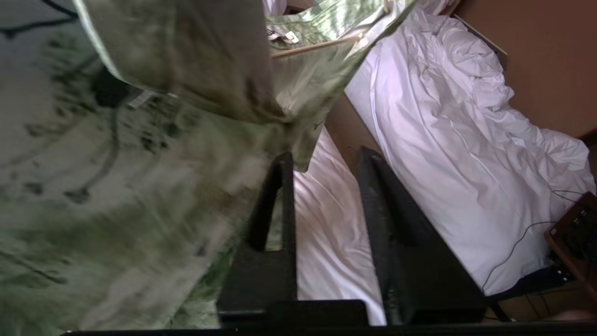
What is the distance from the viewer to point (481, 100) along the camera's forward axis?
4.889ft

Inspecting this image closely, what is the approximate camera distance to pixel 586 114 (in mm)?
1847

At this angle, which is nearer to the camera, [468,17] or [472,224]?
[472,224]

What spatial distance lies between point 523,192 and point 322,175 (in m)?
0.918

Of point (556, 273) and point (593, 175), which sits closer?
point (556, 273)

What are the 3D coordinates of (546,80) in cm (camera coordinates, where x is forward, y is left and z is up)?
(193.0, -160.6, 59.3)

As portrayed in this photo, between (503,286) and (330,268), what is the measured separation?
0.885 metres

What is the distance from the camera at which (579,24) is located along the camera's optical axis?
176.7cm

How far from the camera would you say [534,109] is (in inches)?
77.33

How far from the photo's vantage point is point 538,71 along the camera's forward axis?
6.411 ft

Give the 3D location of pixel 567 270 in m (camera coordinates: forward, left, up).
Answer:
(1.081, -0.973, -0.358)

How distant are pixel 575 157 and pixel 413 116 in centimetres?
101.0

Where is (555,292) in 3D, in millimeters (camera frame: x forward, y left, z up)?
(1115, -959, -453)

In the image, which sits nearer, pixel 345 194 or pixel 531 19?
pixel 345 194

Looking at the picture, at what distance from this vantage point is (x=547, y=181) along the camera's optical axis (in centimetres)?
137.7

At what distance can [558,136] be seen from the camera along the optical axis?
5.235ft

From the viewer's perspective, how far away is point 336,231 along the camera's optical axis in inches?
29.85

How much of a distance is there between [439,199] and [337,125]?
2.719 feet

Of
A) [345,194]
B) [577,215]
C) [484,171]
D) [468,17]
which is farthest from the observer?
[468,17]

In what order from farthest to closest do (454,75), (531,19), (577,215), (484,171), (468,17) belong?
(468,17) > (531,19) > (454,75) > (484,171) > (577,215)

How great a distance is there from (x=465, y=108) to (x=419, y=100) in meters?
0.324

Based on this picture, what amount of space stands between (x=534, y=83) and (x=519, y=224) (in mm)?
1362

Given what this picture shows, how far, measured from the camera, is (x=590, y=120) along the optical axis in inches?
72.71
